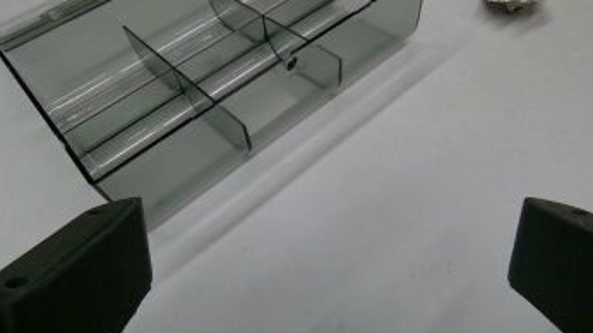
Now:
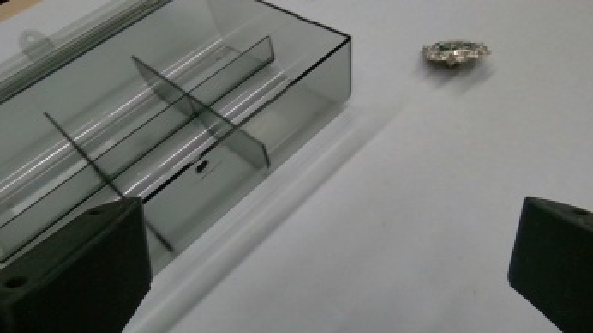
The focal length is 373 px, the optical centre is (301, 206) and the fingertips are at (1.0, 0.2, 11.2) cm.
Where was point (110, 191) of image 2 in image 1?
[183, 102]
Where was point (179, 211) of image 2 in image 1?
[264, 108]
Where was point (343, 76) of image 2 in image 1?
[414, 5]
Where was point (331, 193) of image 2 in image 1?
[396, 113]
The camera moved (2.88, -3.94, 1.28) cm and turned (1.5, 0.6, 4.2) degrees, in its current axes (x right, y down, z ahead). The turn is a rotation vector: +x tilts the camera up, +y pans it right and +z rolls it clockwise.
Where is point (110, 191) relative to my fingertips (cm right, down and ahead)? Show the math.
Match in image 1: (183, 102)
Lens distortion: small
Without the rotation = (183, 102) rotated by (-1.5, -0.6, -4.2) degrees = (173, 121)
Shift in y = 121 - 191 = -70 px
Pixels from centre = 121 - 206 = -85 px
Depth = (focal length × move down - pixels from centre × move ahead) / shift = (373 × (-3.94) - (-85) × 1.28) / (-70) = (-1469.62 - (-108.8)) / (-70) = -1360.82 / (-70) = 19.4 cm
Right of the camera = (x - centre x) × depth / focal length = (110 - 301) × 19.4 / 373 = -9.9 cm
Down from the camera = (y - centre y) × depth / focal length = (191 - 206) × 19.4 / 373 = -0.8 cm
Offset = (right, down, depth) - fingertips = (-9.9, -0.8, 19.4) - (1.0, 0.2, 11.2) = (-10.9, -1.0, 8.2) cm
Between the fingers? no
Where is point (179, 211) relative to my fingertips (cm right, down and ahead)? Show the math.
Match in image 1: (264, 108)
Lens distortion: small
Without the rotation = (264, 108) rotated by (-1.5, -0.6, -4.2) degrees = (254, 121)
Shift in y = 121 - 211 = -90 px
Pixels from centre = 121 - 206 = -85 px
Depth = (focal length × move down - pixels from centre × move ahead) / shift = (373 × (-3.94) - (-85) × 1.28) / (-90) = (-1469.62 - (-108.8)) / (-90) = -1360.82 / (-90) = 15.1 cm
Right of the camera = (x - centre x) × depth / focal length = (179 - 301) × 15.1 / 373 = -4.9 cm
Down from the camera = (y - centre y) × depth / focal length = (211 - 206) × 15.1 / 373 = 0.2 cm
Offset = (right, down, depth) - fingertips = (-4.9, 0.2, 15.1) - (1.0, 0.2, 11.2) = (-5.9, 0.0, 3.9) cm
Between the fingers? no
